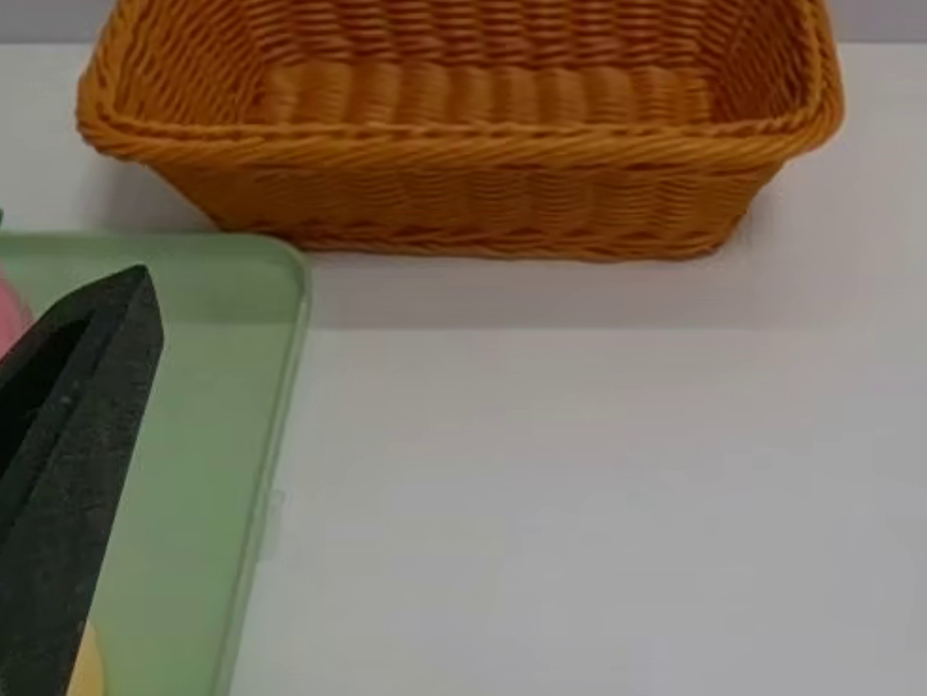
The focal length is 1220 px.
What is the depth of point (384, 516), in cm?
43.8
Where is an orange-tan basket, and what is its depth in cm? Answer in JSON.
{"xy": [418, 70], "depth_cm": 60.7}
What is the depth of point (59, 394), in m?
0.097
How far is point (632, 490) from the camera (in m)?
0.443
